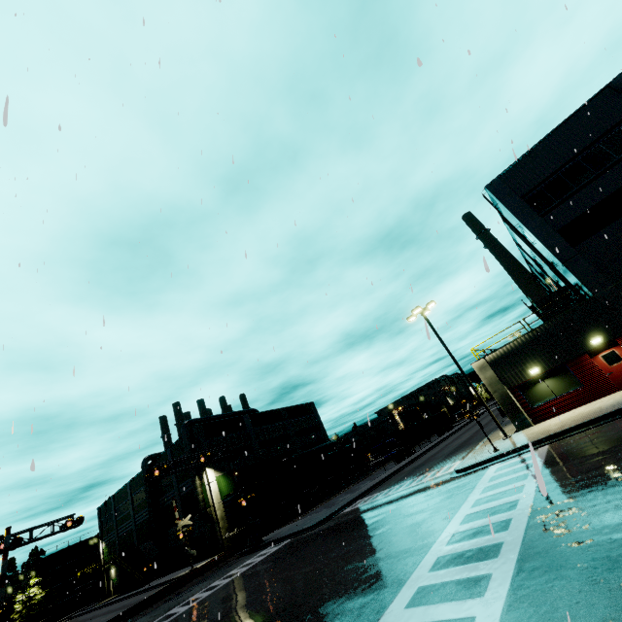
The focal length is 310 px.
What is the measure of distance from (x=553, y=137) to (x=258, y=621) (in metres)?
29.6

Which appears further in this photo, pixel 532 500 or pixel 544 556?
pixel 532 500

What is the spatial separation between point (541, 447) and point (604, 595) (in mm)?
12146

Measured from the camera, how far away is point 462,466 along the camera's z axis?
17.8 meters

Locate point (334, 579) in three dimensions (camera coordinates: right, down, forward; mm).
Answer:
(807, 9106, 10539)

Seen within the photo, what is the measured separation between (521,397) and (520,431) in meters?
2.11

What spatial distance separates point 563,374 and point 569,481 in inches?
495

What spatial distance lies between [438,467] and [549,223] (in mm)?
18566

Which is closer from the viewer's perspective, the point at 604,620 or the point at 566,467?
the point at 604,620

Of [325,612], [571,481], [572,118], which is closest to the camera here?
[325,612]

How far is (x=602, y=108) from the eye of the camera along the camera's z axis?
18906 millimetres

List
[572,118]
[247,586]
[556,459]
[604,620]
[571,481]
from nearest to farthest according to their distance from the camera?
[604,620]
[571,481]
[556,459]
[247,586]
[572,118]

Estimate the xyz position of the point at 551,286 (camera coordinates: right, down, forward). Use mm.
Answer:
(29947, -3085, 38719)

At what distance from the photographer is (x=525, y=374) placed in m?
20.1

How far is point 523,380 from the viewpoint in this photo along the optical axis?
66.1 ft

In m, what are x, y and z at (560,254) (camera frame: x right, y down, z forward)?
(15.53, -3.54, 19.38)

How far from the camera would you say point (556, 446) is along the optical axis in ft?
44.3

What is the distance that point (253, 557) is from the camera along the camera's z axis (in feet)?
78.1

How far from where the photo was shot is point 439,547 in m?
8.98

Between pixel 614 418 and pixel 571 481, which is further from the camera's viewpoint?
pixel 614 418

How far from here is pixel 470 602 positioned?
5867mm

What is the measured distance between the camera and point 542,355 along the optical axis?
19.6 meters

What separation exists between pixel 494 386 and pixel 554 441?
6811 mm
